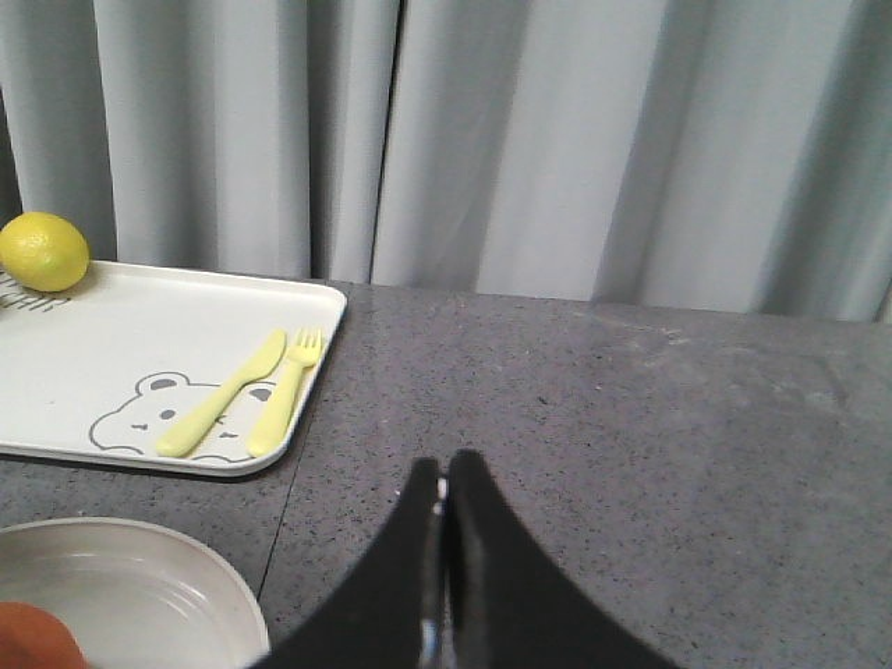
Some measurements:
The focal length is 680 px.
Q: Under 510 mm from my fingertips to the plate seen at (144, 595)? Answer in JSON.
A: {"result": true}
